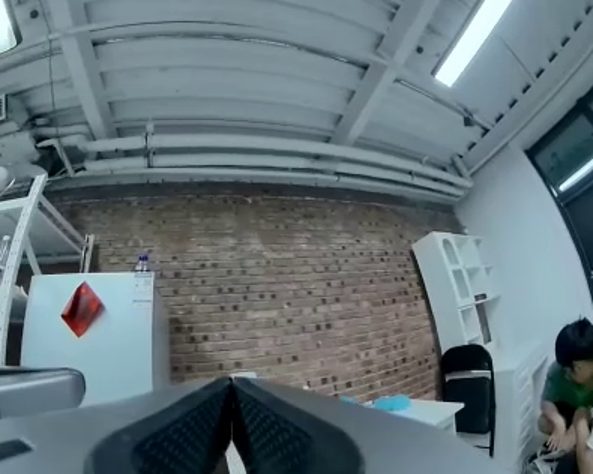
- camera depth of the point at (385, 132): 2.22 m
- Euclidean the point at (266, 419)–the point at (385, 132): 2.57 m
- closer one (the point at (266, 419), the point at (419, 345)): the point at (266, 419)
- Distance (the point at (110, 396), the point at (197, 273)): 0.95 m
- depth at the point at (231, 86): 1.48 m
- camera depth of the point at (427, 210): 2.68 m
